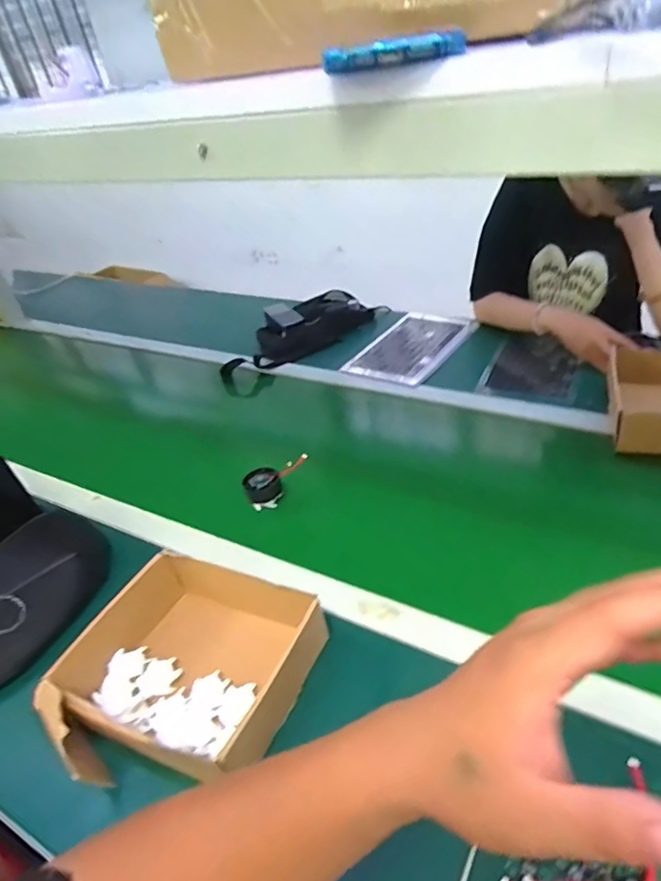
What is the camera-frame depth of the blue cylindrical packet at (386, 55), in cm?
28.9
